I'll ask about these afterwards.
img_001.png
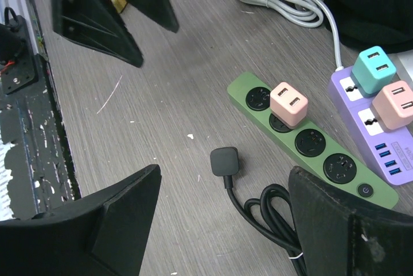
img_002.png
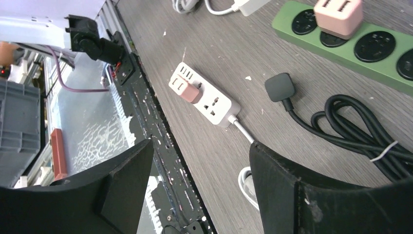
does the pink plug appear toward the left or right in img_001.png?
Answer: right
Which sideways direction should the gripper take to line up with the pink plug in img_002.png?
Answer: right
